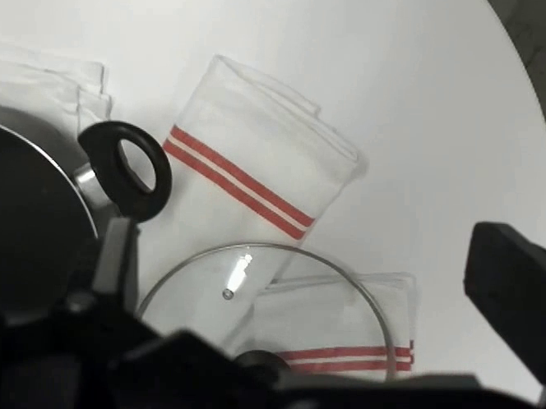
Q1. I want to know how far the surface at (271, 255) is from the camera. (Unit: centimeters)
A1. 55.9 centimeters.

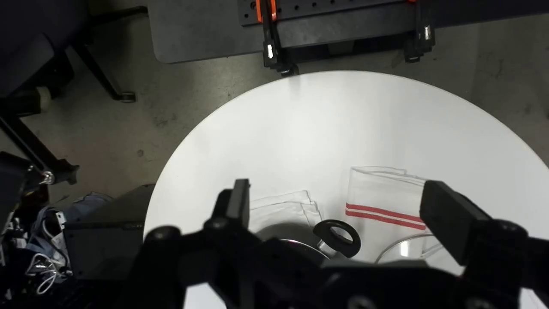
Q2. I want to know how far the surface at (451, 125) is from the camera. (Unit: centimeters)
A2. 56.9 centimeters.

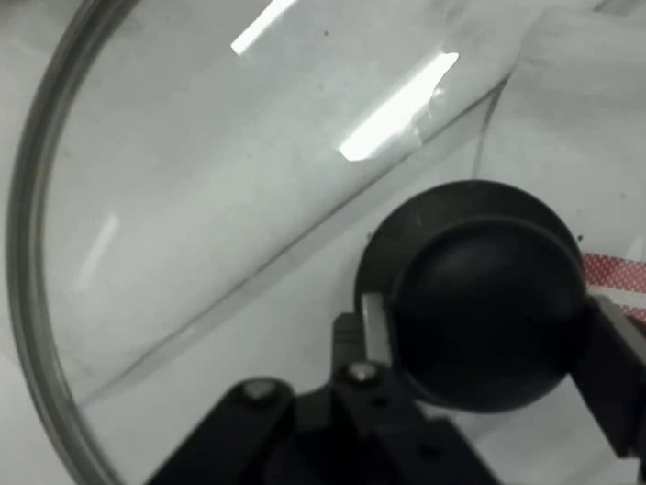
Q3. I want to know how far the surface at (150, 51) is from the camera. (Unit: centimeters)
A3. 19.6 centimeters.

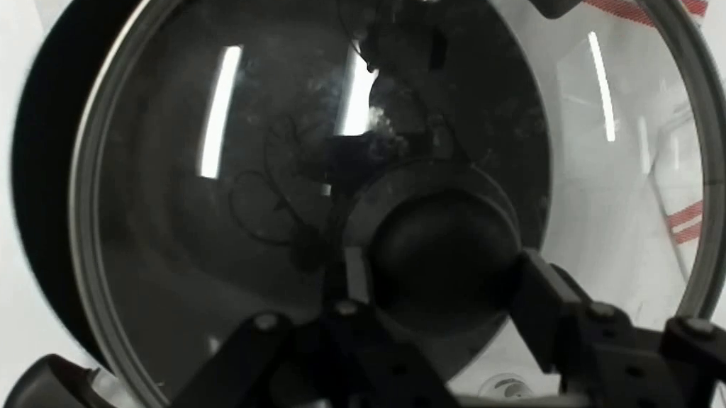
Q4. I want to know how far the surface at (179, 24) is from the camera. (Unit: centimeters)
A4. 19.2 centimeters.

